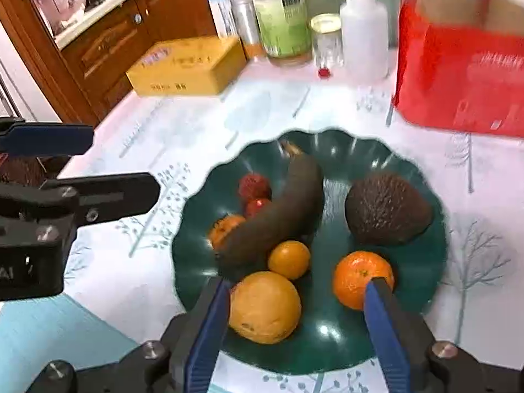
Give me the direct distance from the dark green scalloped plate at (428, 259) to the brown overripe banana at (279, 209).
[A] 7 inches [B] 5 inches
B
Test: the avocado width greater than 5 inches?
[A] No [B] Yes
A
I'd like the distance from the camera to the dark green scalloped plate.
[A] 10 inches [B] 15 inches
A
